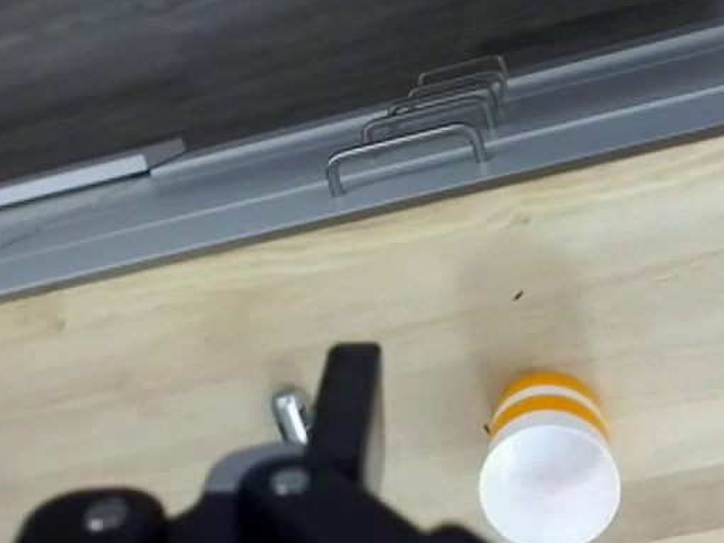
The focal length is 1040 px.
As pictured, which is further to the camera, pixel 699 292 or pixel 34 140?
pixel 34 140

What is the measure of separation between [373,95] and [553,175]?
998 millimetres

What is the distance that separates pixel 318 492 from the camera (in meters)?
0.114

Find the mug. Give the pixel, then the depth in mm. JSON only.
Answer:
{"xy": [549, 487], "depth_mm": 525}

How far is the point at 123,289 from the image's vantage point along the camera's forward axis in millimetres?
625

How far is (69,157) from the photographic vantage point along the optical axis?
64.84 inches

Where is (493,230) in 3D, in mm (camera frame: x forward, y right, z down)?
(579, 75, -23)

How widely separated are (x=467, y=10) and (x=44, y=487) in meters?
1.021

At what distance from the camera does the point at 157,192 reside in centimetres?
109.1

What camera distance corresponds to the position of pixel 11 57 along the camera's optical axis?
5.308 ft

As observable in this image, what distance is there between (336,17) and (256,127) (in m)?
0.205

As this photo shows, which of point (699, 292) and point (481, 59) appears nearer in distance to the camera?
point (699, 292)

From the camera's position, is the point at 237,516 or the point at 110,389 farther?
the point at 110,389

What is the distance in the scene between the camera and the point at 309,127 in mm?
1377

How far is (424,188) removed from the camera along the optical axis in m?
0.626

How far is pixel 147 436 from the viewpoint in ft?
2.133

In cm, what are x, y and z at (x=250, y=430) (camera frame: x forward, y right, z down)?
(63.8, -6.6, 9.7)

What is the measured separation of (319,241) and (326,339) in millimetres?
59
